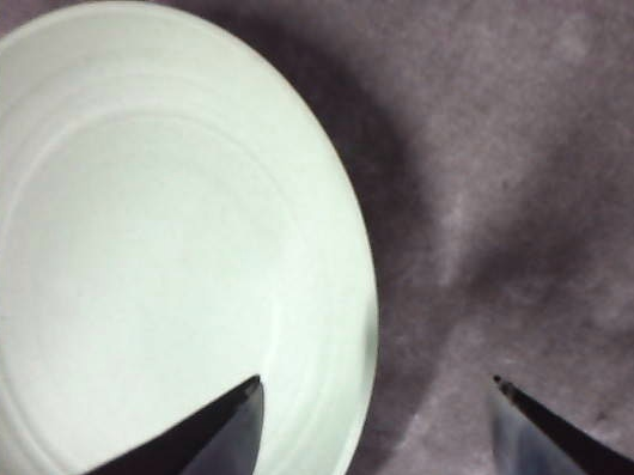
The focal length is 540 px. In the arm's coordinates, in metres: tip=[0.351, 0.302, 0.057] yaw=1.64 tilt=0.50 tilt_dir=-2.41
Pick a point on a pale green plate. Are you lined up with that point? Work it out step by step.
Pale green plate: at (146, 263)
Spot straight below the gripper: (423, 368)
Error right in the picture ≈ -0.106 m
Error up in the picture ≈ 0.034 m
Picture right, in the arm's axes = (cos(yaw), sin(yaw)) = (cos(1.64), sin(1.64)) = (-0.069, 0.998)
Picture up, in the arm's axes = (-sin(yaw), cos(yaw)) = (-0.998, -0.069)
Move = error right × picture right + error up × picture up = -0.106 × (-0.069, 0.998) + 0.034 × (-0.998, -0.069) = (-0.027, -0.108) m
Target = tip + move = (0.351, 0.302) + (-0.027, -0.108) = (0.324, 0.194) m
Distance to move = √((-0.027)² + (-0.108)²) = 0.111 m
Lined up (within 0.02 m)? 0.111 ≥ 0.02, so no
